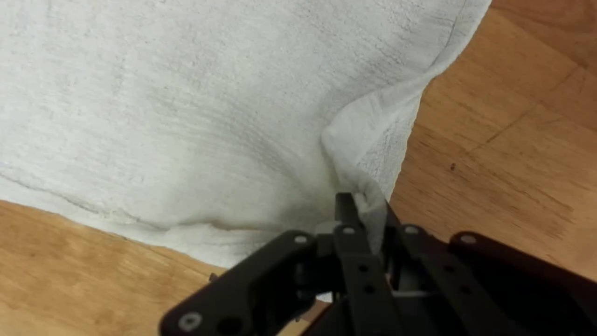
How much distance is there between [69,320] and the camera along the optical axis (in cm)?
22.9

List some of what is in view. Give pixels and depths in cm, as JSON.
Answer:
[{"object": "towel", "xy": [186, 112], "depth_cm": 19.9}]

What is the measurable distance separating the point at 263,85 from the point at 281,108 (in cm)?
1.7

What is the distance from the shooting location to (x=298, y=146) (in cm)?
20.4

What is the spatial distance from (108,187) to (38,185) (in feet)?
0.134

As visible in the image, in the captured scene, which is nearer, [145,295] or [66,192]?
[66,192]

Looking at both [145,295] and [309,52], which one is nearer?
[309,52]

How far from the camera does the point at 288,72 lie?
197mm

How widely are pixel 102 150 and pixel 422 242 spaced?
0.182 meters

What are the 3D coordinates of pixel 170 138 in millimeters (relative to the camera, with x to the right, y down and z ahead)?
(-77, -19, 202)

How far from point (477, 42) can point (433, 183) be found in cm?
8.8

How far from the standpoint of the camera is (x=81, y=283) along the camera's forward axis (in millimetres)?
224

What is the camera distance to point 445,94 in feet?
0.679

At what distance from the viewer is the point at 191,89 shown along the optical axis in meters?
0.197

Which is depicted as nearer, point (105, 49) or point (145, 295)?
point (105, 49)

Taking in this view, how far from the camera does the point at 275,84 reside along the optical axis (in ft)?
0.649

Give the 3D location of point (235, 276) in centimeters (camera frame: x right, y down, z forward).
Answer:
(-1.9, 3.1, 10.0)

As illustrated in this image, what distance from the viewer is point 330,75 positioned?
0.197 m
